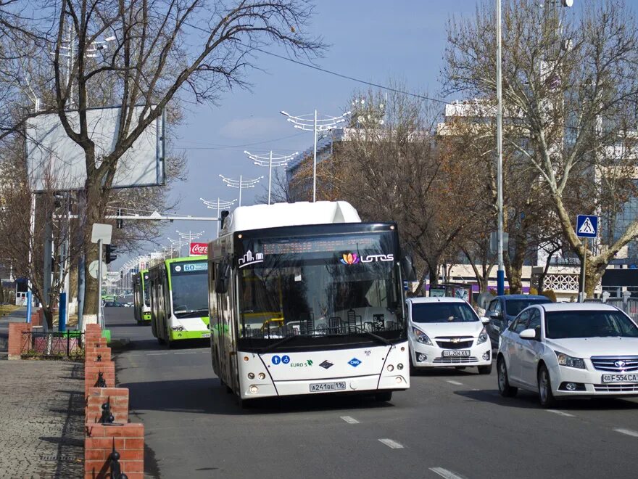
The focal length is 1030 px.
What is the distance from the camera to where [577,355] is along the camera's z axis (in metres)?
14.4

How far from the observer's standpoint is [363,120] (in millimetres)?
54018

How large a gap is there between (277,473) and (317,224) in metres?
6.11

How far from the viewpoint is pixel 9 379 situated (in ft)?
68.5

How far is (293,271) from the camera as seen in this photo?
589 inches

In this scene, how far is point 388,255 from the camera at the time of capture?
598 inches

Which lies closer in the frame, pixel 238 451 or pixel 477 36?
pixel 238 451

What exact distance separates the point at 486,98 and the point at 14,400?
3335 centimetres

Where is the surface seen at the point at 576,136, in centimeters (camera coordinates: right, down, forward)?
(1119, -449, 4502)

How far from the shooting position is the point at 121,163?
36383mm

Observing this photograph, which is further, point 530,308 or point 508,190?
point 508,190

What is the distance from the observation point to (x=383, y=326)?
1491cm

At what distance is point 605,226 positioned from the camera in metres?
64.7

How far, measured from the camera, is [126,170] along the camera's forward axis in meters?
36.5

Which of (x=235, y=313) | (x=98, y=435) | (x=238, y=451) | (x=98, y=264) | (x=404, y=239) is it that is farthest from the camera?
(x=404, y=239)

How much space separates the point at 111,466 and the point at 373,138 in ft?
144

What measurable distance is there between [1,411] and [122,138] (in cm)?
1575

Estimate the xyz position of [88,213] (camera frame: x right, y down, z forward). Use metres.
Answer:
(-6.84, -0.78, 30.48)

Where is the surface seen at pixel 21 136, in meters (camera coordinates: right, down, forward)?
(-6.53, -2.25, 22.54)

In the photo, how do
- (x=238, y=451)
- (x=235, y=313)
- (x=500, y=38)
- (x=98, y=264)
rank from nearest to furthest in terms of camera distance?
(x=238, y=451) → (x=235, y=313) → (x=98, y=264) → (x=500, y=38)

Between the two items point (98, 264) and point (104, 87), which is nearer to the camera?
point (98, 264)

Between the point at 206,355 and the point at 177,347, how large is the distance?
5.54m

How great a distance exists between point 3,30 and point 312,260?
7.27m
